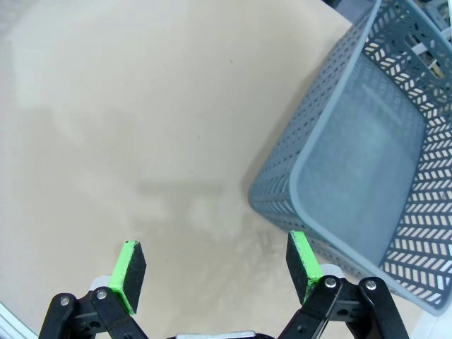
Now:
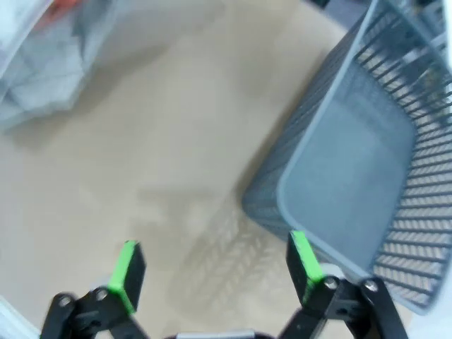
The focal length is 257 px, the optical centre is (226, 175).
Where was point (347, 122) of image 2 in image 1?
[356, 114]
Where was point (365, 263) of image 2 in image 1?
[377, 259]
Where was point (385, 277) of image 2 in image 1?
[397, 276]
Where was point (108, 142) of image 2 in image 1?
[108, 133]
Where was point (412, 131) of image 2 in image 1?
[420, 125]
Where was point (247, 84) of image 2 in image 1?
[253, 74]
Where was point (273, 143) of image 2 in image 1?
[281, 134]
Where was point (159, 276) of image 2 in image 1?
[161, 274]
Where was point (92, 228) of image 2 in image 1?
[91, 223]
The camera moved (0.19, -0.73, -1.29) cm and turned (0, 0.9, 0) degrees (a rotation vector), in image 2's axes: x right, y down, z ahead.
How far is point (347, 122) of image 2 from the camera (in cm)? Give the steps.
In image 1: (356, 114)
Lens distortion: too large to triangulate
Estimated depth ≈ 30.8 cm
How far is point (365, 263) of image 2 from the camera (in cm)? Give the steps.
In image 1: (377, 259)
Lens distortion: too large to triangulate
Estimated depth ≈ 28.8 cm
